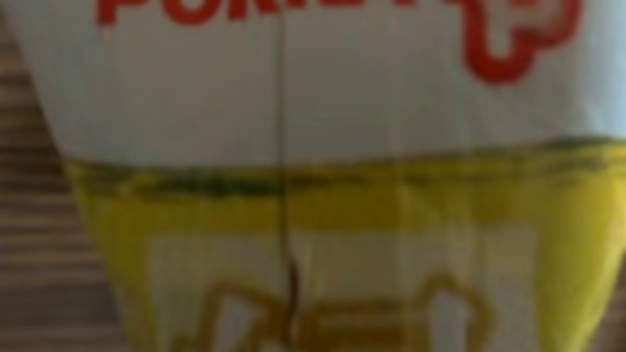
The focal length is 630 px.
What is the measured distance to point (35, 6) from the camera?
2.60 inches

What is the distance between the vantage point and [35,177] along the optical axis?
0.114 m

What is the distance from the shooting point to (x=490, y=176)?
2.38 inches

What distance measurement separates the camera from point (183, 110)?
0.204 ft

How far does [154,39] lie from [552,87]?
39 mm

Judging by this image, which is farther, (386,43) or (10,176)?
(10,176)

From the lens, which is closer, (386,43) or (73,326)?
(386,43)

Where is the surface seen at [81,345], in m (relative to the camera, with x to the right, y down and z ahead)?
(-0.044, 0.032, 0.124)

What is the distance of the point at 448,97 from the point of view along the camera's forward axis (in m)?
0.059

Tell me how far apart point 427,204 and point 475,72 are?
1.4 centimetres

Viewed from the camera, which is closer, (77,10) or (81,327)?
(77,10)

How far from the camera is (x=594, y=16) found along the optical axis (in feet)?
0.189

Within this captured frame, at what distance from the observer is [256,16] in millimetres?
59

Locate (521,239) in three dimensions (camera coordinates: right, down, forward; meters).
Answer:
(0.021, 0.006, 0.062)

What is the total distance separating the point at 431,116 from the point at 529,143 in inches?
0.40

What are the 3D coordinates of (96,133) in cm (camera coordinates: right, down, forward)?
(-2.2, -0.4, 6.6)

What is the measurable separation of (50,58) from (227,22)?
2.0cm

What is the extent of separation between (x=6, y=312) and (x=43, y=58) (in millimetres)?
72

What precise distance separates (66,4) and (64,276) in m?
0.069

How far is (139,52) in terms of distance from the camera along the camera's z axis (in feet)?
0.205

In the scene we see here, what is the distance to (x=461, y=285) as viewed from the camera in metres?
0.062
